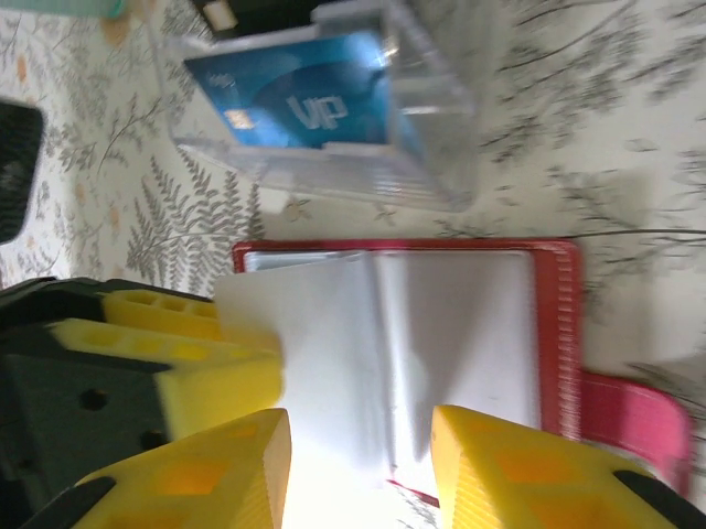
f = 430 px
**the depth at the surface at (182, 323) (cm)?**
14.7 cm

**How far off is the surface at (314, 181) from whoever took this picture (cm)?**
18.0 cm

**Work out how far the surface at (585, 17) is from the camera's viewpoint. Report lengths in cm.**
11.5 cm

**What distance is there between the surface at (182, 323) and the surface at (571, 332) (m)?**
0.125 m

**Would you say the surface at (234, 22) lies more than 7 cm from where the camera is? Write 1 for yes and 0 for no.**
1

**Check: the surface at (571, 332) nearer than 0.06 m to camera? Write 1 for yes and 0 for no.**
0

